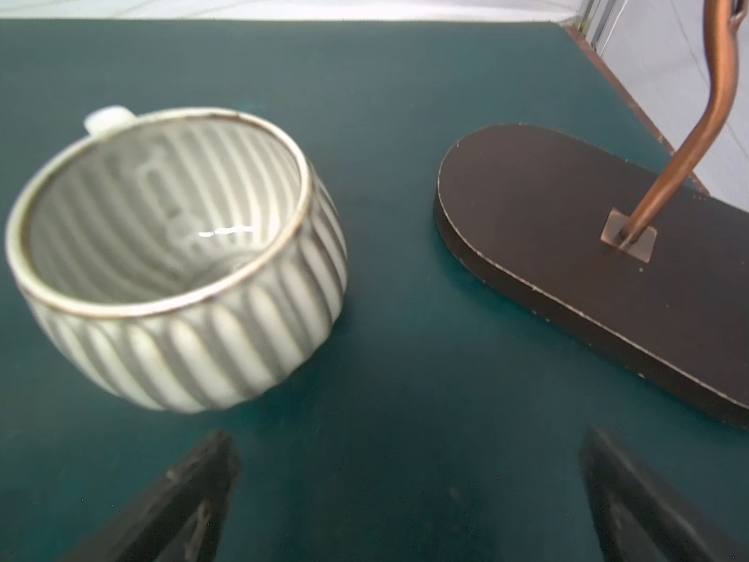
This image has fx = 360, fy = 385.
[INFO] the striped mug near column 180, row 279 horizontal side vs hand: Left.
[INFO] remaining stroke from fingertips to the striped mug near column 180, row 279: 0.08 meters.
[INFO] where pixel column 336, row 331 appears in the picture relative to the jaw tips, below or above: Above.
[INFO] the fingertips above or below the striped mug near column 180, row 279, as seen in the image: Below.
